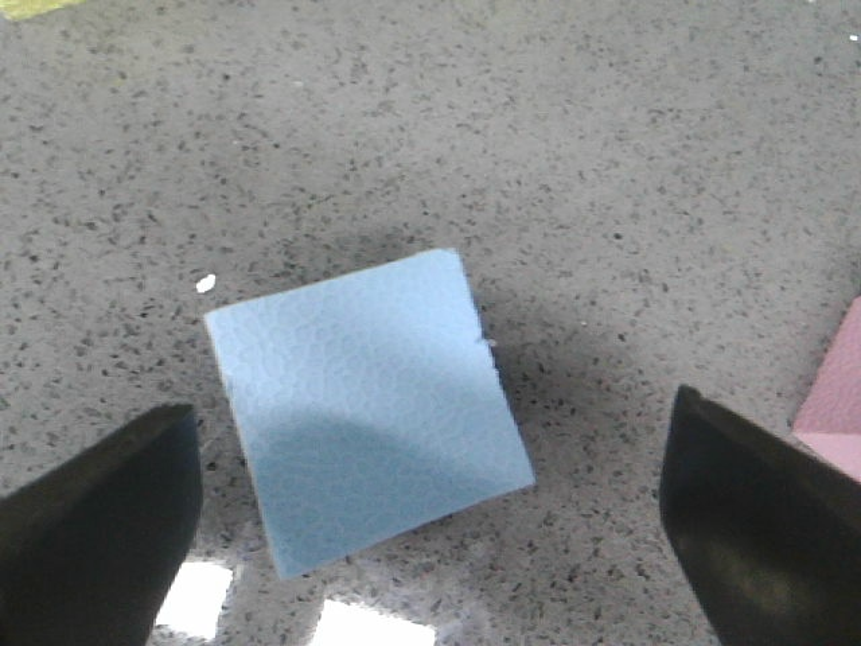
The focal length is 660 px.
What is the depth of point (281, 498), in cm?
13.9
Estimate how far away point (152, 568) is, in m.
0.085
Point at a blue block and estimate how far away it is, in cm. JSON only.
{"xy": [378, 429], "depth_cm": 14.6}
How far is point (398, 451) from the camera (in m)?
0.146
